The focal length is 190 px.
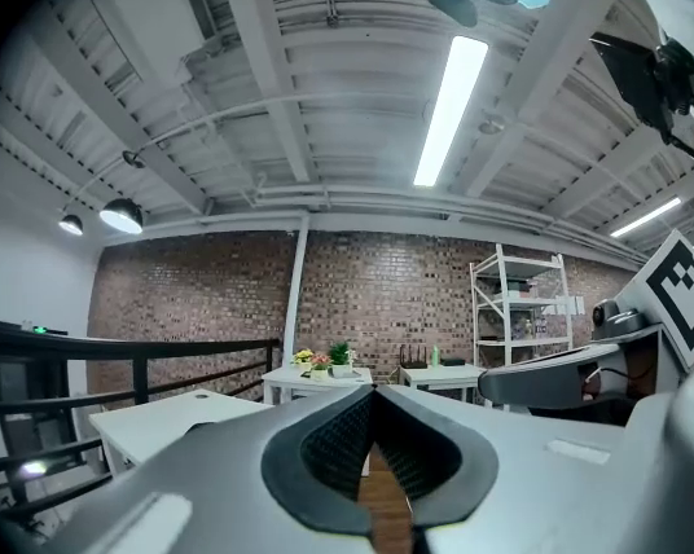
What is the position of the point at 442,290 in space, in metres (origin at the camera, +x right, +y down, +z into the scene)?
(1.119, 0.153, 2.122)

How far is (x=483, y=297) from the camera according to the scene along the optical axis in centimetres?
180.7

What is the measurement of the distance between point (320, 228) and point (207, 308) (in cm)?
183.5

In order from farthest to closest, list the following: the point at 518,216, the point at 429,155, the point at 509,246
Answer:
the point at 509,246 → the point at 518,216 → the point at 429,155

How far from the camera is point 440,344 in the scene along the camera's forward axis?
6.373ft

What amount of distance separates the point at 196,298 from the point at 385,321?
255.3 cm

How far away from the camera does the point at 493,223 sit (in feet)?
7.542

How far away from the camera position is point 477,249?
222.1 cm

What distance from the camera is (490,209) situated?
76.21 inches

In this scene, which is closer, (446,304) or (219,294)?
(446,304)

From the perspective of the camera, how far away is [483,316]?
1965mm

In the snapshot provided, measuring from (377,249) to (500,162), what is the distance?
1.599 m

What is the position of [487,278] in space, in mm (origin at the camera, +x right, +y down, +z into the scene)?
(1751, 4, 2072)

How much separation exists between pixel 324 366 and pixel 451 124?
180.3cm

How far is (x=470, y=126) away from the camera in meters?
1.350

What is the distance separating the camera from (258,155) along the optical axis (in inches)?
79.71

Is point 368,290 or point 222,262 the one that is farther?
point 222,262
